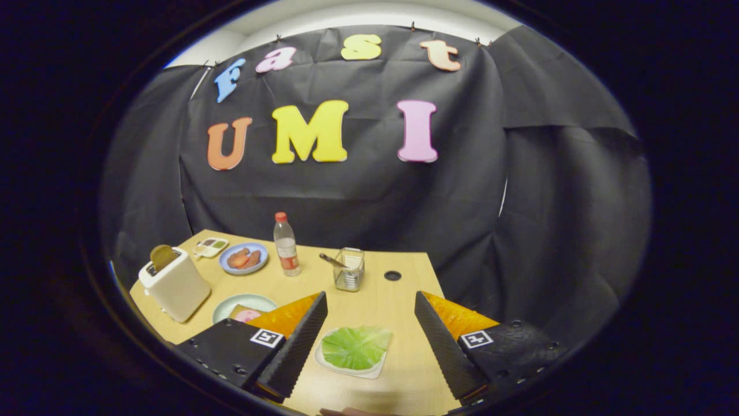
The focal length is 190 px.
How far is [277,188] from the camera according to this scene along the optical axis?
30.19 inches

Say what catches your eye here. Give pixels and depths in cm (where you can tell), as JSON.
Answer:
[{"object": "leafy greens", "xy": [356, 346], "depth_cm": 27.2}, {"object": "clear holder", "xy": [349, 270]}, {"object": "wooden bench", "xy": [381, 300], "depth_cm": 44.0}, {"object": "water bottle", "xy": [286, 244]}, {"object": "blue plate", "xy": [243, 258], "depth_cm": 52.1}, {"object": "white toaster", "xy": [173, 283]}]

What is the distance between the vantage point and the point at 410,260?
2.134ft

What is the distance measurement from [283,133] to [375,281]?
77.8cm

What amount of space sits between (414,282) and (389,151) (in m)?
0.563

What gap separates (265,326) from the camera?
0.241 feet

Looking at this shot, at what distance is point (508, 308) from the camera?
0.526m

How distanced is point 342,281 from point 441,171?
61.6cm

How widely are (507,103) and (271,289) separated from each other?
4.060 ft

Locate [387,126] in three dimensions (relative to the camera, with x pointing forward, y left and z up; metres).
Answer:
(0.680, -0.051, 0.392)

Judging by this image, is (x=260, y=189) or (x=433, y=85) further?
(x=260, y=189)

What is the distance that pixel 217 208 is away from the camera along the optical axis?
2.470ft

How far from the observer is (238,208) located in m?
0.771

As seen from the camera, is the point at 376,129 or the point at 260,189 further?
the point at 260,189

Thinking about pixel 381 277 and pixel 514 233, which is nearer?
pixel 381 277

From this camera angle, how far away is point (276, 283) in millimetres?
466

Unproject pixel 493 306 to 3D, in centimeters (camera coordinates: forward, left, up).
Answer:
(62.8, -56.1, -51.7)

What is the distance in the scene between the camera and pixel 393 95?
63.2cm
